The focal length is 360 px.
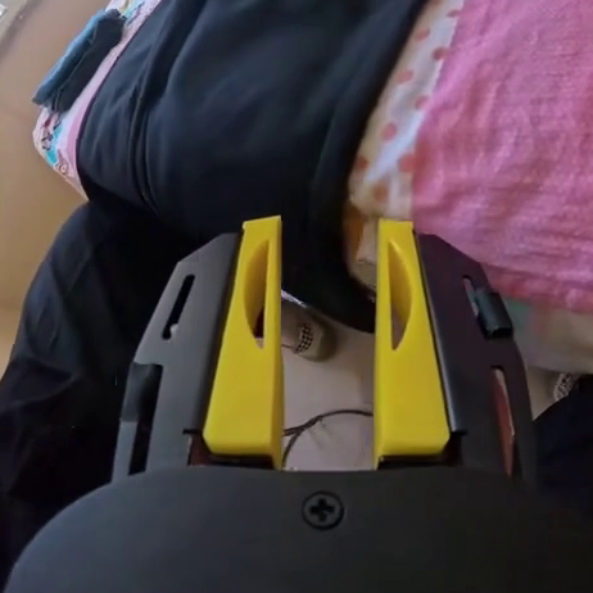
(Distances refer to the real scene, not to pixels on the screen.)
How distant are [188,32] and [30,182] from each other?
125.6 centimetres

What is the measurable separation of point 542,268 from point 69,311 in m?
0.437

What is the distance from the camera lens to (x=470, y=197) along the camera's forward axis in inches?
4.92

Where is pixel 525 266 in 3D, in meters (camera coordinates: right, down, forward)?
(0.087, -0.009, 0.120)

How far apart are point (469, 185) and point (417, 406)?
3.74 inches

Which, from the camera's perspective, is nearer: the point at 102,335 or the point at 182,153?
the point at 182,153

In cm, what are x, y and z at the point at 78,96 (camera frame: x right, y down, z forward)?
(-43.9, -37.2, 56.7)

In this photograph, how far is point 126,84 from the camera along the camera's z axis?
344 mm

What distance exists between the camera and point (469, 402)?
2.63 inches

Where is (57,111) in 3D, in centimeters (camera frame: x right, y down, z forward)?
(-51.0, -36.1, 59.3)

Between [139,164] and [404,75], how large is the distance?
256mm

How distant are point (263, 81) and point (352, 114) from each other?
0.272 ft

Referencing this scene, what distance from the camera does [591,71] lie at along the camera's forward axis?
91mm

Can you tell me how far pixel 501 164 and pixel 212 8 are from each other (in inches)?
11.18

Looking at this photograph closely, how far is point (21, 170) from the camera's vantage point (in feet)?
3.555

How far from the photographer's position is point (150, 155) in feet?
0.914

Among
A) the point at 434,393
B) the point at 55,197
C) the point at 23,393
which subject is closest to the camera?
the point at 434,393

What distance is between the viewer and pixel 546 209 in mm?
109

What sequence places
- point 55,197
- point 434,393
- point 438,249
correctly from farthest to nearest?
point 55,197 → point 438,249 → point 434,393

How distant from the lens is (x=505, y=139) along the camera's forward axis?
112mm

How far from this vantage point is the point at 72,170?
1.706 ft

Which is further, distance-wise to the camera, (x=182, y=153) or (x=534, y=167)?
(x=182, y=153)

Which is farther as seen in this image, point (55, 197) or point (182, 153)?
point (55, 197)
